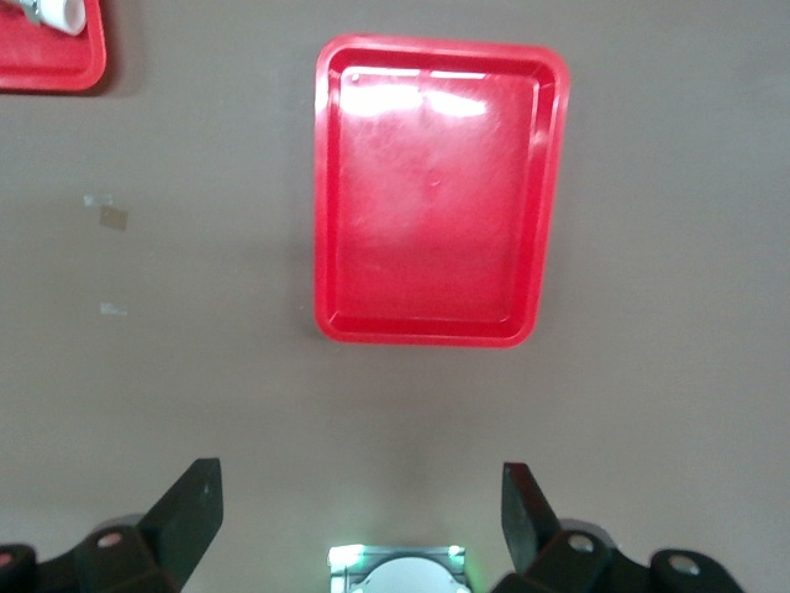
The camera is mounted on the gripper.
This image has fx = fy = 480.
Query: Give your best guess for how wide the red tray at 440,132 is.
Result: Probably around 261 millimetres.
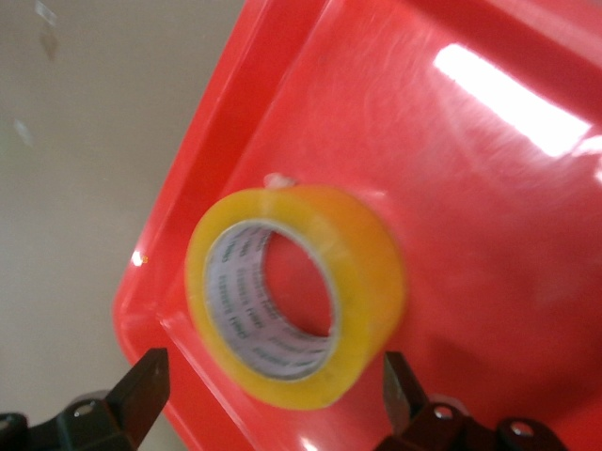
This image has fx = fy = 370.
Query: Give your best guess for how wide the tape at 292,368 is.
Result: Probably around 119 millimetres.
